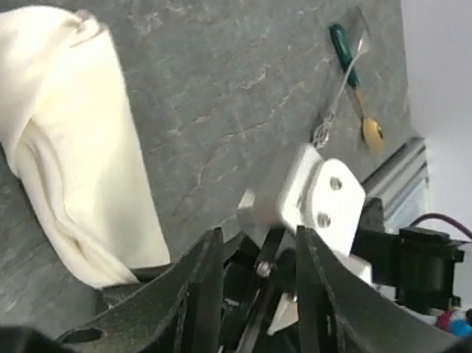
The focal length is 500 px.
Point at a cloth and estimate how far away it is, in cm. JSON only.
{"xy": [45, 65], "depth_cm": 26.0}
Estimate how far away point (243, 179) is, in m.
0.454
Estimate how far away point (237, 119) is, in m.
0.441
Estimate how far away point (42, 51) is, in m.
0.260
